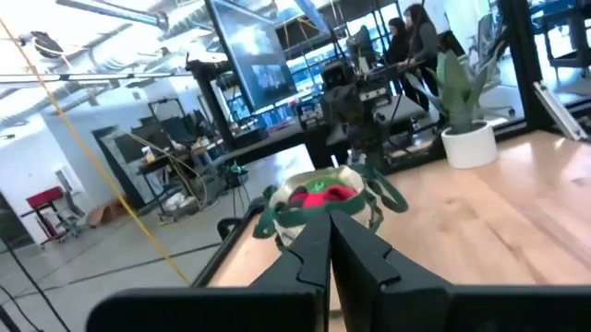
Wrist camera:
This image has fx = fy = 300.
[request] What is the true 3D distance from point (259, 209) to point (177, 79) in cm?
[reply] 531cm
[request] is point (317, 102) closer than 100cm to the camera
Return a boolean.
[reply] True
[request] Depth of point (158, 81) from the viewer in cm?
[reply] 535cm
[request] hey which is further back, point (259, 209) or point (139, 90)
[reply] Point (139, 90)
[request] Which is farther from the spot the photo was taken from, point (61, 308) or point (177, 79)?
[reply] Point (177, 79)
